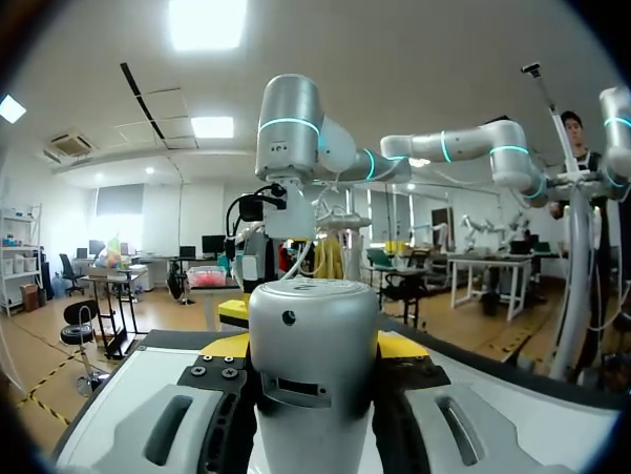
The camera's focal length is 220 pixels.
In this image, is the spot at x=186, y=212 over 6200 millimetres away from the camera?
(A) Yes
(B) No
(B) No
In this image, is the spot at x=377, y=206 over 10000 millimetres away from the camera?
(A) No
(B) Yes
(A) No
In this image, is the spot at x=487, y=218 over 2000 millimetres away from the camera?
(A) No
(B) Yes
(B) Yes
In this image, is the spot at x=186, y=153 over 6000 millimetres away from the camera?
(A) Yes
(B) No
(B) No
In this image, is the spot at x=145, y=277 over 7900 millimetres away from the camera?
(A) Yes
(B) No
(B) No
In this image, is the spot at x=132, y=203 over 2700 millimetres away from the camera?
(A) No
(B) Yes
(B) Yes
